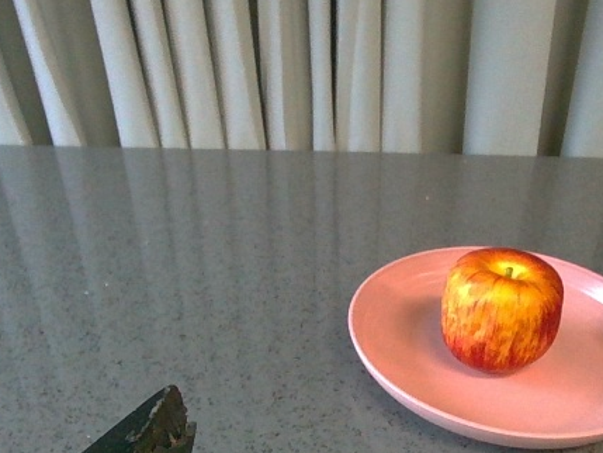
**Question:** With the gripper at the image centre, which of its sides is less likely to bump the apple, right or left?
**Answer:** left

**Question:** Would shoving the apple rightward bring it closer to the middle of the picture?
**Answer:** no

